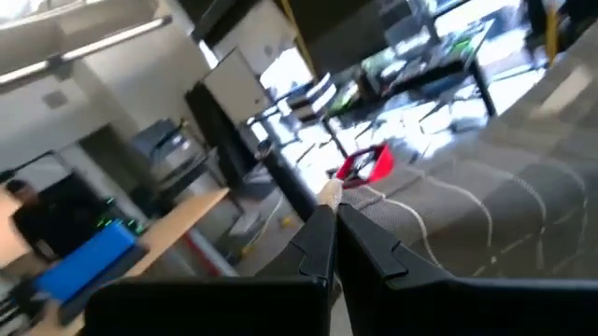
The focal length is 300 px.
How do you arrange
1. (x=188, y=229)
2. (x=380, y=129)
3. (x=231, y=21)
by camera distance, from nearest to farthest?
1. (x=188, y=229)
2. (x=231, y=21)
3. (x=380, y=129)

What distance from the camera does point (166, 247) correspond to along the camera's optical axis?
191.8 centimetres

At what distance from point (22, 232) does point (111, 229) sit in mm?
845

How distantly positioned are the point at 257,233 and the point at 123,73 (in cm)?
208.4

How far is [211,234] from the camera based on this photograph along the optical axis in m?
3.66

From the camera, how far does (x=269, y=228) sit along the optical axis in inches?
124.45

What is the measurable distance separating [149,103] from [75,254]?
5.615 feet

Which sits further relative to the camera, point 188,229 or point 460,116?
point 460,116

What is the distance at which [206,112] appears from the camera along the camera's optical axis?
323.9cm

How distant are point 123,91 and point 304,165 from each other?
210.5cm

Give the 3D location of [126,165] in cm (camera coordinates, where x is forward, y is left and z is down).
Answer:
(327.4, 190.5, -5.4)

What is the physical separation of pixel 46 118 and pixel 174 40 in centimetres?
151.7

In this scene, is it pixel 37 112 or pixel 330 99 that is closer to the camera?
pixel 330 99

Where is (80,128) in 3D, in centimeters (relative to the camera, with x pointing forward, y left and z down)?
(317.8, 234.3, -44.9)

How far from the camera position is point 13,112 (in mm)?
2888

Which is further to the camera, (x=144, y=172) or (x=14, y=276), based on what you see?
(x=144, y=172)

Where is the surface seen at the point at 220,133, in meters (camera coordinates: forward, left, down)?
(3.310, 0.880, -0.412)

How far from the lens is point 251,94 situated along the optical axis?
9.576ft

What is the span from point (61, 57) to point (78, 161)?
102.8cm

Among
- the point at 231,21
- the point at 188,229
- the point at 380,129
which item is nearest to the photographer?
the point at 188,229

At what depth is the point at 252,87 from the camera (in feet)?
9.42

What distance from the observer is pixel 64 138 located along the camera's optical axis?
10.154 ft

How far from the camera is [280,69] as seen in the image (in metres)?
2.81
